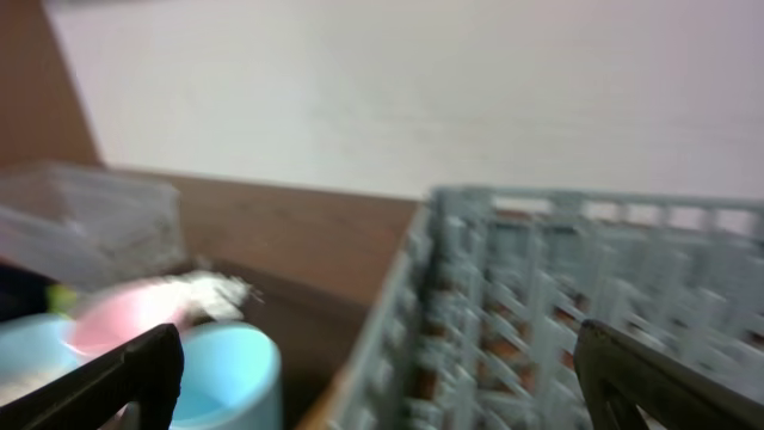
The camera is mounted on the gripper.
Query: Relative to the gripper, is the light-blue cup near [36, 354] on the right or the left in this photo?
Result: left
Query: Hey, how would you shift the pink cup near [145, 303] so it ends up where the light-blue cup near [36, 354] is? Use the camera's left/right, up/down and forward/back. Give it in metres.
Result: left by 0.107 m, then down by 0.048 m, then forward by 0.020 m
